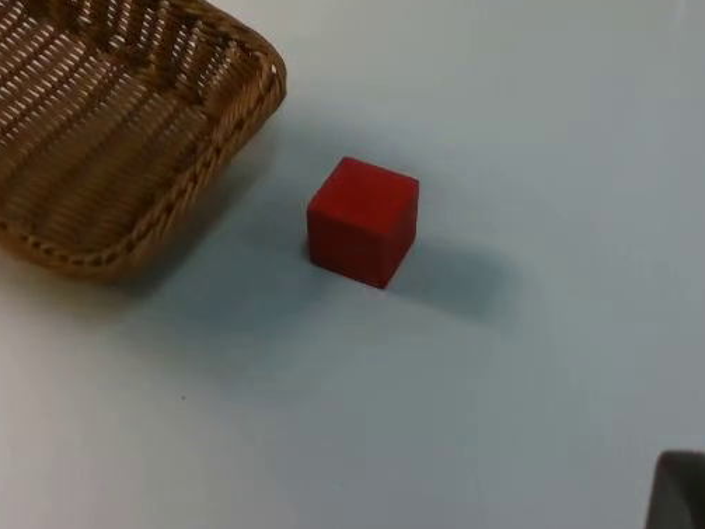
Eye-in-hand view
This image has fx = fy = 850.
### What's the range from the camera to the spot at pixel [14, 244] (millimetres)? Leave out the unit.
465

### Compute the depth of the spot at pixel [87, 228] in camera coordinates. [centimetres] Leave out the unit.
52.4

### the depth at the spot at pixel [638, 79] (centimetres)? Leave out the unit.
63.9

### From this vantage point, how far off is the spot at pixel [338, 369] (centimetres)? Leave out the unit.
46.8

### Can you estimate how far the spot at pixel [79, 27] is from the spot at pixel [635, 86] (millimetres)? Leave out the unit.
404

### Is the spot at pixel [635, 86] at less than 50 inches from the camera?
Yes.

